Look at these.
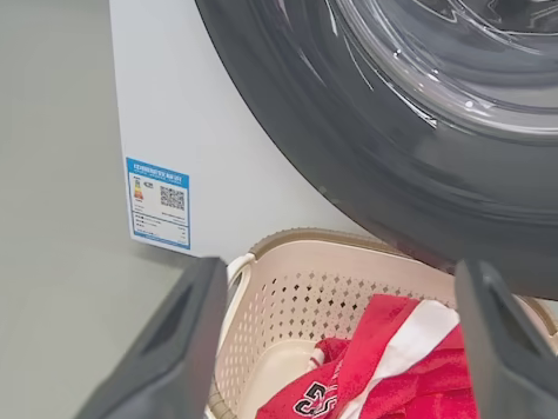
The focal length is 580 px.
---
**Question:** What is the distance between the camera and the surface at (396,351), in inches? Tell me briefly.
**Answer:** Around 16.4 inches.

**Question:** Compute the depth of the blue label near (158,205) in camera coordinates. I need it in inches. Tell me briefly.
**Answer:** Roughly 23.2 inches from the viewpoint.

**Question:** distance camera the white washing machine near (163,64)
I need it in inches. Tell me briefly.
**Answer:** 19.7 inches or so.

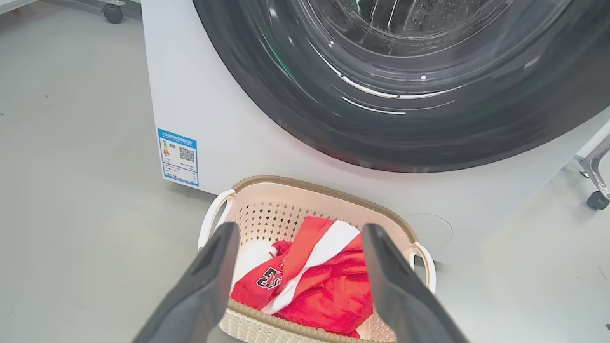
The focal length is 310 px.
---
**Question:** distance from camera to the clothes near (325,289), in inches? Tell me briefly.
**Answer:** Maybe 15.3 inches.

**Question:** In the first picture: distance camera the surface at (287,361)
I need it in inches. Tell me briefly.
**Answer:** Looks like 19.6 inches.

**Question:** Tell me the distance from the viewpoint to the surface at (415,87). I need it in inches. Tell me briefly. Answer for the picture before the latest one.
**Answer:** 16.4 inches or so.

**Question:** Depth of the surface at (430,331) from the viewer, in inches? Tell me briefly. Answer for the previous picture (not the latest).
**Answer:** It's about 16.5 inches away.

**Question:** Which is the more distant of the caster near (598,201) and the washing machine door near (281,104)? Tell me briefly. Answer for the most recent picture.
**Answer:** The caster is further away.

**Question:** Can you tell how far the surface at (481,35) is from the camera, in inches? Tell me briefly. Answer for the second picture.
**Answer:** 13.9 inches or so.

